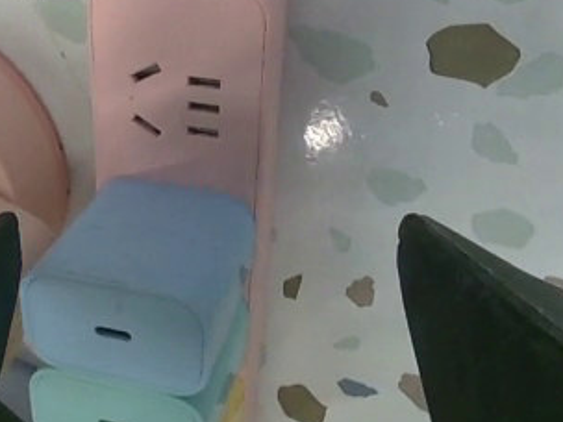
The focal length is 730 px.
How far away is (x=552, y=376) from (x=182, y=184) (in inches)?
4.41

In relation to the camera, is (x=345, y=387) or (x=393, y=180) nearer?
(x=393, y=180)

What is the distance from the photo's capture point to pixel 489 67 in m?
0.179

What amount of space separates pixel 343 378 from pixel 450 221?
0.067m

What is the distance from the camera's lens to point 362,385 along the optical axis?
239mm

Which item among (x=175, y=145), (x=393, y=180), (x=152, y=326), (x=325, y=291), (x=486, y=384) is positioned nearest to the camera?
(x=486, y=384)

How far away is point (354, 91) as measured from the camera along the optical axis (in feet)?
0.621

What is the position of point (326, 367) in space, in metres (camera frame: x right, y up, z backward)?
(0.014, -0.049, -0.238)

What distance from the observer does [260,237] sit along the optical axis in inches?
7.54

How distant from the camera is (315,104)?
193 mm

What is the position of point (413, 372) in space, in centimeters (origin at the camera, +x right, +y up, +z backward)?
(4.0, -4.9, -23.2)

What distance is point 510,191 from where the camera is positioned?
0.195 m

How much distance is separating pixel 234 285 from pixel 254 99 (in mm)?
42

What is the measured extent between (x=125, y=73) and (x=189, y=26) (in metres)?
0.020

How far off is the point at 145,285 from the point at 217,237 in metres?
0.023

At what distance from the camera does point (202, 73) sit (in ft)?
0.540

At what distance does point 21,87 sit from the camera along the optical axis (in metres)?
0.199

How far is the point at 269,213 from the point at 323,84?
0.037 metres

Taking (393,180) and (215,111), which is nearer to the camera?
(215,111)

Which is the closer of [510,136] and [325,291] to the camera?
[510,136]

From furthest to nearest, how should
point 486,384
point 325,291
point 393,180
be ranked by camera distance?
point 325,291 → point 393,180 → point 486,384

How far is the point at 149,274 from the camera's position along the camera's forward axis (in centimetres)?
14.9

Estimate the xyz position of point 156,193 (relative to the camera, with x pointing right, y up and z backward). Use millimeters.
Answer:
(-31, 4, -176)
